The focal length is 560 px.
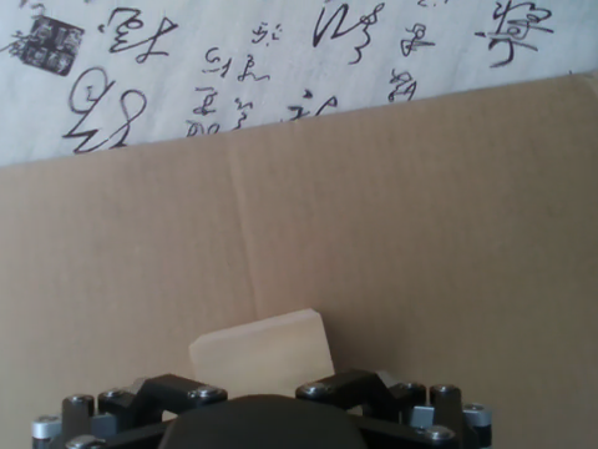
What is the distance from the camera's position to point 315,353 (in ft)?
0.866

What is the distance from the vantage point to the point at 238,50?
32.6cm

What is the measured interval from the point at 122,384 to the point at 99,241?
0.258 feet

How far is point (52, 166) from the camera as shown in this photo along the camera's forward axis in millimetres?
309

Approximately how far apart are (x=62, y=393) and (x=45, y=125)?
0.149 m

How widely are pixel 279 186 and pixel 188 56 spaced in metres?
0.093

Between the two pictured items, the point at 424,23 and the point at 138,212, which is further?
the point at 424,23

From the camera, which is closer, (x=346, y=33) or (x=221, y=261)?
(x=221, y=261)

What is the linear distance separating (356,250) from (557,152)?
12.7cm

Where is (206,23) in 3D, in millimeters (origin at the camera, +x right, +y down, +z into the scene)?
(-54, -117, 326)

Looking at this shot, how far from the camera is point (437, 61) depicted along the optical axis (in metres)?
0.333

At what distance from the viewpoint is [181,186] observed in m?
0.312

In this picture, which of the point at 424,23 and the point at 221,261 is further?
the point at 424,23

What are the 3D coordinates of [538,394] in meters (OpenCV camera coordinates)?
(0.130, 0.092, 0.314)

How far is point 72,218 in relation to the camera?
0.307 meters

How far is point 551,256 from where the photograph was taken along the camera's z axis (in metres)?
0.321

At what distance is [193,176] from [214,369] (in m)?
0.112

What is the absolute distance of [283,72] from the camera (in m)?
0.327

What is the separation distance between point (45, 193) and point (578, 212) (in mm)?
298

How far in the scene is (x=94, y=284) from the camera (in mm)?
304

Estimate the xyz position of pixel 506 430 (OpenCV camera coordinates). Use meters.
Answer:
(0.111, 0.111, 0.312)
